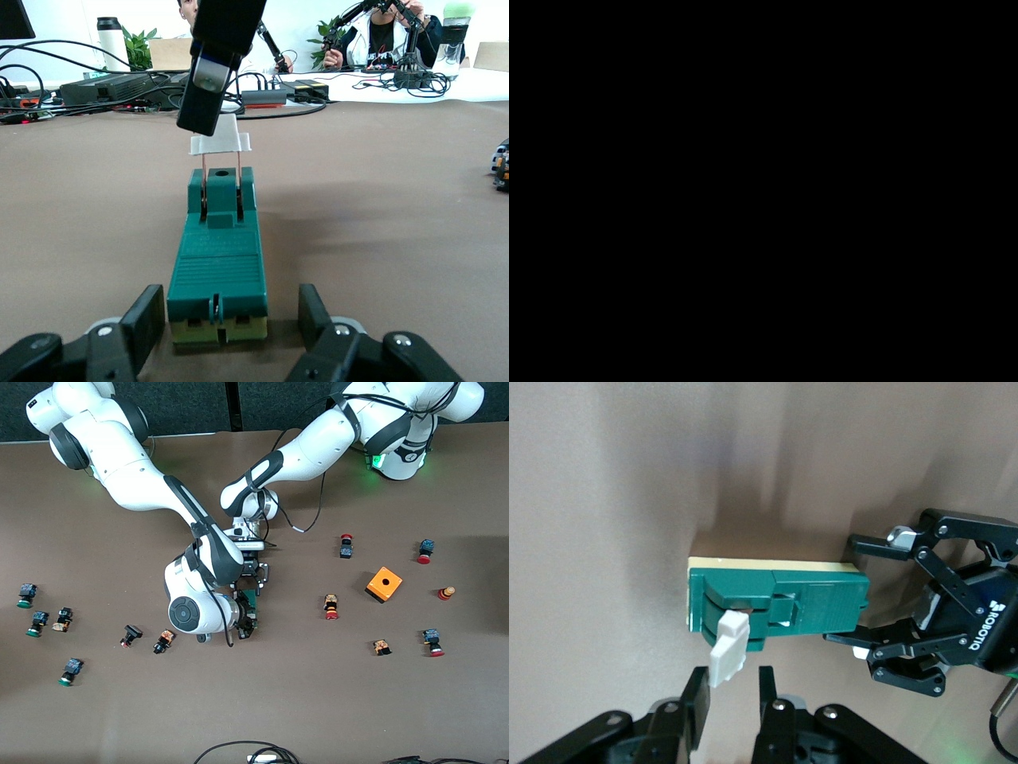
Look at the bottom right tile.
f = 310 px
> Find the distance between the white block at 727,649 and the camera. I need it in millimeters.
Roughly 148 mm
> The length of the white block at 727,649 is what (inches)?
Roughly 1.4 in
